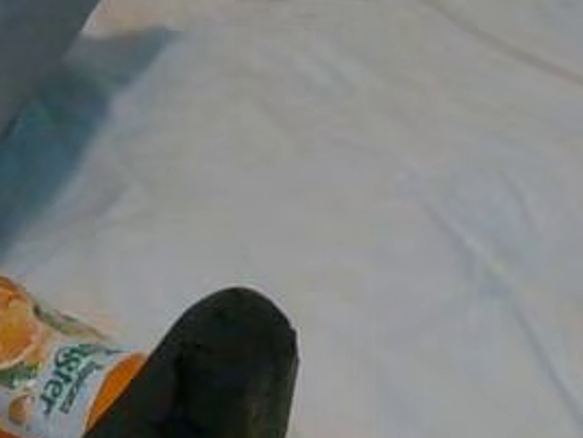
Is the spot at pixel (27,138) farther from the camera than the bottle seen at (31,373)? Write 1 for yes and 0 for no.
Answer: 1
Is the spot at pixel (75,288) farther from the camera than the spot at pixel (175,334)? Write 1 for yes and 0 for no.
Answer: 1
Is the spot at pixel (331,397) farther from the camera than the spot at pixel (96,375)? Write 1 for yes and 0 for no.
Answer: 1
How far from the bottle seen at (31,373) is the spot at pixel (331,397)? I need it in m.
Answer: 0.117
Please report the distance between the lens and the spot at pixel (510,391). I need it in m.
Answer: 0.364
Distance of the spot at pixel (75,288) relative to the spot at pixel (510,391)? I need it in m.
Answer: 0.210
